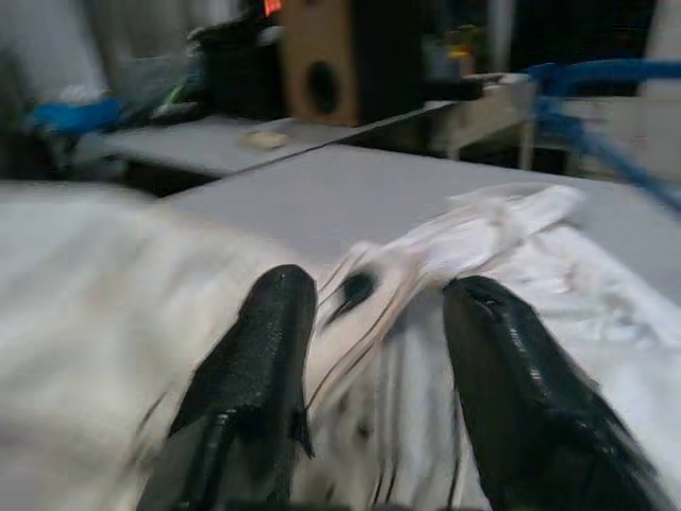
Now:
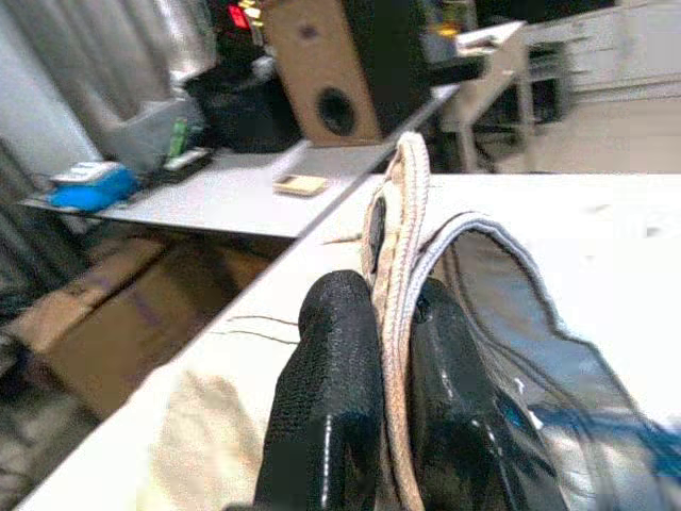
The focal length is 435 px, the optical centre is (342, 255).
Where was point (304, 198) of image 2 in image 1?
[260, 149]
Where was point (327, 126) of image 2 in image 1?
[312, 100]
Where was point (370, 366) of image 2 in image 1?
on the gripper
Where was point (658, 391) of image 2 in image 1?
hidden
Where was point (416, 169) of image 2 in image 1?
moved
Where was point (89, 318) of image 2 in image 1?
hidden
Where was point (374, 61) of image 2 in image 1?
[368, 42]
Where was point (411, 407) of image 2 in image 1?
on the gripper
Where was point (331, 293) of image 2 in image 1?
on the gripper
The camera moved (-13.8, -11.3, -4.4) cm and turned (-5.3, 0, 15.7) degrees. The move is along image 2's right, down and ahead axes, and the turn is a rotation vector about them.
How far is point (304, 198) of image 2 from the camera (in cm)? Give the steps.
In image 1: (260, 149)
Lens distortion: small
Without the rotation = (260, 149) rotated by (5.3, 0, -15.7) degrees = (226, 133)
Shift in x = 226 - 304 = -78 px
Pixels from centre = 226 - 342 = -116 px
Depth = (focal length * move right - pixels from centre * move ahead) / shift = (435 * (-13.8) - (-116) * (-4.4)) / (-78) = (-6003 - 510.4) / (-78) = -6513.4 / (-78) = 83.5 cm
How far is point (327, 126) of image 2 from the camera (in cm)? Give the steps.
In image 1: (312, 100)
Lens distortion: small
Without the rotation = (312, 100) rotated by (5.3, 0, -15.7) degrees = (263, 68)
Shift in x = 263 - 327 = -64 px
Pixels from centre = 263 - 342 = -79 px
Depth = (focal length * move right - pixels from centre * move ahead) / shift = (435 * (-13.8) - (-79) * (-4.4)) / (-64) = (-6003 - 347.6) / (-64) = -6350.6 / (-64) = 99.2 cm
